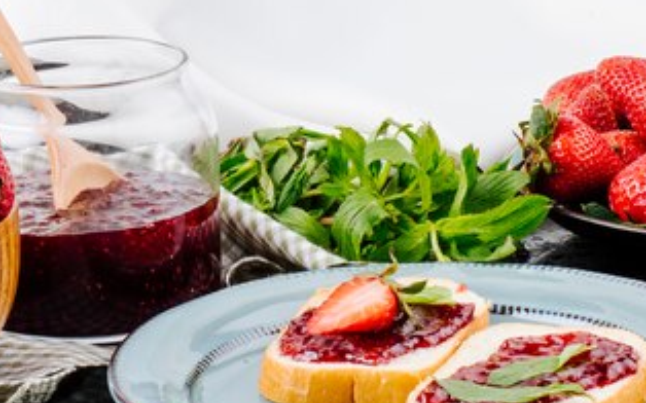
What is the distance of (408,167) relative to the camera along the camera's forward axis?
226cm

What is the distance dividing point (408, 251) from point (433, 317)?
0.30m

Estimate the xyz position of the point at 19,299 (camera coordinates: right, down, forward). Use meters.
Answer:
(-0.29, 0.09, 2.01)

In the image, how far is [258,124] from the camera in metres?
2.81

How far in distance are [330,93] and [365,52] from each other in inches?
6.9

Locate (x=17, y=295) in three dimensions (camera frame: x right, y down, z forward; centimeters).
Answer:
(-30, 9, 201)

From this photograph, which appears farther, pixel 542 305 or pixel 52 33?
pixel 52 33

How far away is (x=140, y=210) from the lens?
2.04 metres

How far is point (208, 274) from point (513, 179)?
36 centimetres

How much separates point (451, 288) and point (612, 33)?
134 cm

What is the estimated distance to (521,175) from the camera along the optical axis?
223 centimetres

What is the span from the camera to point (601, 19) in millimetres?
3201

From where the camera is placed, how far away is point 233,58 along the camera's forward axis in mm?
2957

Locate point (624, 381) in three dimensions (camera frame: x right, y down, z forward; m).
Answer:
(0.24, 0.15, 1.70)

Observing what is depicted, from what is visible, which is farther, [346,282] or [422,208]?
[422,208]

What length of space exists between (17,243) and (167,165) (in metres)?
0.34

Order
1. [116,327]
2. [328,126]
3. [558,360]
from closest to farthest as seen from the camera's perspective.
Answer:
[558,360] < [116,327] < [328,126]

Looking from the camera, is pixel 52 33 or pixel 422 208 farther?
pixel 52 33

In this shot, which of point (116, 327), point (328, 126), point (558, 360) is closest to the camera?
point (558, 360)

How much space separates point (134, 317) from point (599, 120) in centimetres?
59

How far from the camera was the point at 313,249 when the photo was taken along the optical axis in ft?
7.06

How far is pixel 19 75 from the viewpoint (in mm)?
2061

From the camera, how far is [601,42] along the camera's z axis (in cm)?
314
